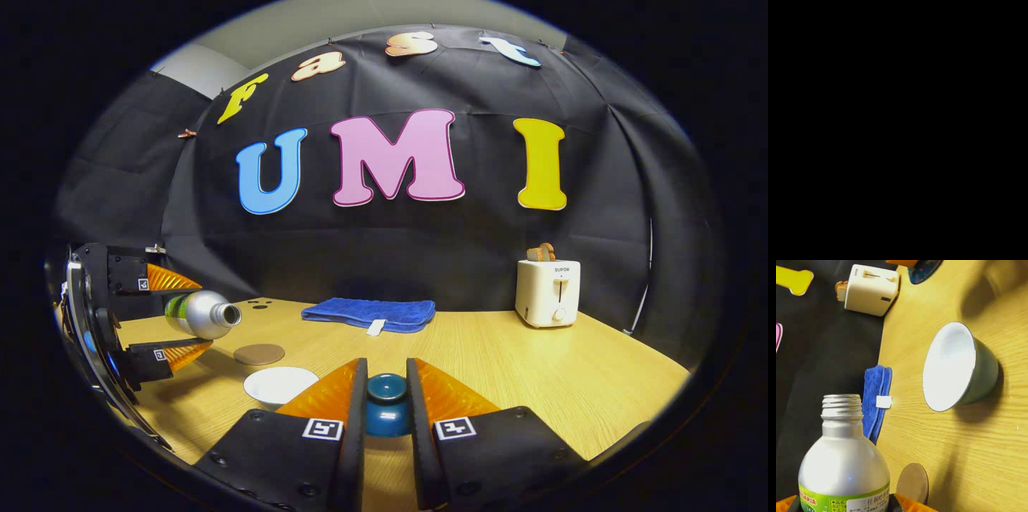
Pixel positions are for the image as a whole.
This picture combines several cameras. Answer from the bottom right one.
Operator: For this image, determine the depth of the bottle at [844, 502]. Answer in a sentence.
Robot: The distance from the camera to the bottle at [844, 502] is 8.4 cm.
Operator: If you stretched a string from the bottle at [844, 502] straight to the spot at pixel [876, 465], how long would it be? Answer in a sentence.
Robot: The estimated distance from the spot at pixel [876, 465] to the bottle at [844, 502] is 2.9 cm.
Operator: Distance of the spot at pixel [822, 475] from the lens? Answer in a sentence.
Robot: The depth of the spot at pixel [822, 475] is 8.7 cm.
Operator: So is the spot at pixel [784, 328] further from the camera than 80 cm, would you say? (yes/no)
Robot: No
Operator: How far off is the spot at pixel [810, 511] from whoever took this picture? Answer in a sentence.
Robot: The spot at pixel [810, 511] lies at roughly 8.4 cm from the camera.
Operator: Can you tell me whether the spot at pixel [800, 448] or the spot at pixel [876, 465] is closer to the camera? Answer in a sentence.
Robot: In this photo, of the spot at pixel [800, 448] and the spot at pixel [876, 465], the one closer to the camera is the spot at pixel [876, 465].
